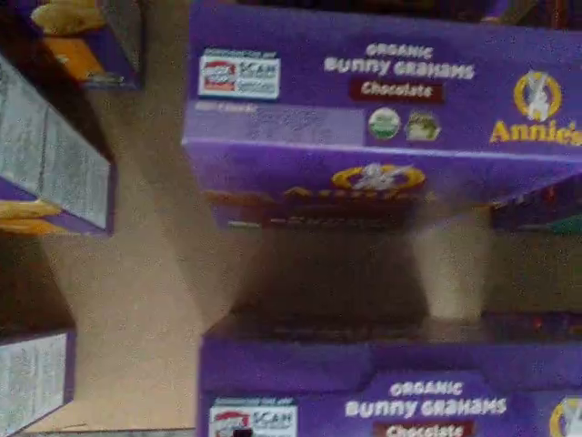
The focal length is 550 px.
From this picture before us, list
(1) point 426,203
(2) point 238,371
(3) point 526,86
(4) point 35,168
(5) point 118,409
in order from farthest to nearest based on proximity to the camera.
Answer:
(5) point 118,409, (1) point 426,203, (4) point 35,168, (3) point 526,86, (2) point 238,371

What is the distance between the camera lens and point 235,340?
16.2cm

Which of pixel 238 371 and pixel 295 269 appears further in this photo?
pixel 295 269

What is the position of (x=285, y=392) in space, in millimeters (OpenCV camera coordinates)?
(-4, 48, 159)

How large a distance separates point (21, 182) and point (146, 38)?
0.653 ft

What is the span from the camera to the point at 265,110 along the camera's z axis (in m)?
0.172

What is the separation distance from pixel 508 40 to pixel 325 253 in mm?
212

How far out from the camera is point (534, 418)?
0.164m

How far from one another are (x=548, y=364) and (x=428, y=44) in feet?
0.352

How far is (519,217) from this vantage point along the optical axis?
355mm

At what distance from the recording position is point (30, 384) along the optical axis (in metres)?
0.276

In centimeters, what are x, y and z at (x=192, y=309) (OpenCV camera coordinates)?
(-7.0, 5.3, 36.0)

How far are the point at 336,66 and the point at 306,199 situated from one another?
0.264 ft

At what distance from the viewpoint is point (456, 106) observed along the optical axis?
0.178 m

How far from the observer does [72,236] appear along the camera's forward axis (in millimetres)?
357

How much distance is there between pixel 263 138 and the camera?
0.170 metres

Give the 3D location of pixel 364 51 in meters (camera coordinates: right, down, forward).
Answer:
(0.021, -0.057, 0.177)

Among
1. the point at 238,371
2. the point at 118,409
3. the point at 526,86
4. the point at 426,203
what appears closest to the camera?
the point at 238,371

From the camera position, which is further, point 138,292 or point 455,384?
point 138,292

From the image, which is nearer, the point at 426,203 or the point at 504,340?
the point at 504,340

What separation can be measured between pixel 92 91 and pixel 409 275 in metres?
0.248

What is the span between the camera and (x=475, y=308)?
37.8 centimetres

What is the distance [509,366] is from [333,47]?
11.2 cm
